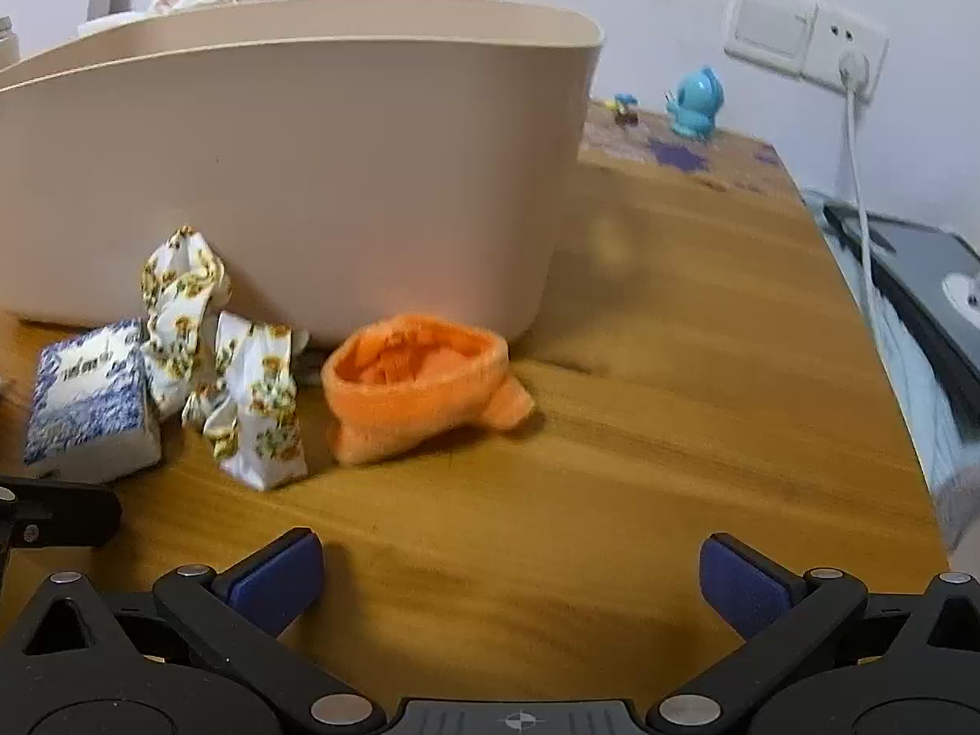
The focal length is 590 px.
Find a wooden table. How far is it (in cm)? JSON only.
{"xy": [641, 359], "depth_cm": 23.5}
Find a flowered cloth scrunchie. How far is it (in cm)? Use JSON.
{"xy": [224, 352], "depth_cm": 15.0}
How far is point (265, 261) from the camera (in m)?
0.17
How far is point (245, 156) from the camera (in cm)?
14.7
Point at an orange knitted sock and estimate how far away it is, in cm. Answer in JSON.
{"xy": [420, 379], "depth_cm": 16.8}
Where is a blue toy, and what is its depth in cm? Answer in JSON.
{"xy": [697, 103], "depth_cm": 48.2}
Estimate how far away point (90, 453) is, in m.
0.14
